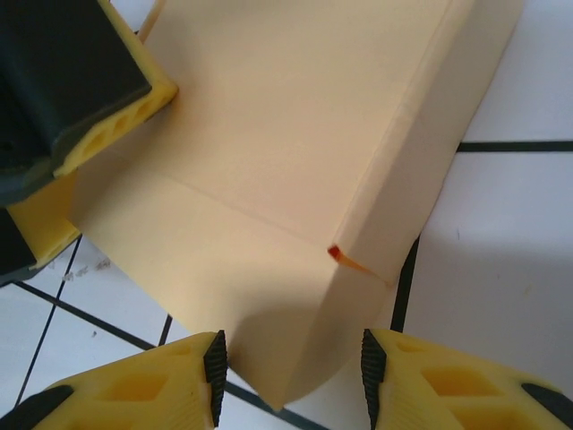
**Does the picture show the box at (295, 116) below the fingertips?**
no

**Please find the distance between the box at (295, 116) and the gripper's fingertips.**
0.066 metres

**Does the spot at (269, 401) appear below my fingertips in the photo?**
yes

